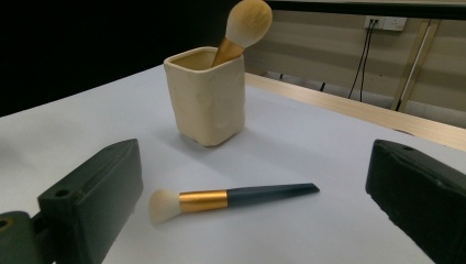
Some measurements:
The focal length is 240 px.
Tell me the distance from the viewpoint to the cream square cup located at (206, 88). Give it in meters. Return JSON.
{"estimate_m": 0.27}
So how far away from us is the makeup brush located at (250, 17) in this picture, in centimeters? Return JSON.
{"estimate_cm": 25}
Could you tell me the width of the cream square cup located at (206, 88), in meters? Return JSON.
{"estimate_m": 0.10}
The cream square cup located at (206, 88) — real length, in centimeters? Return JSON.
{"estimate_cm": 14}
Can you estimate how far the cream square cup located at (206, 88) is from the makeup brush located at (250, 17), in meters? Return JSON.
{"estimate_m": 0.09}
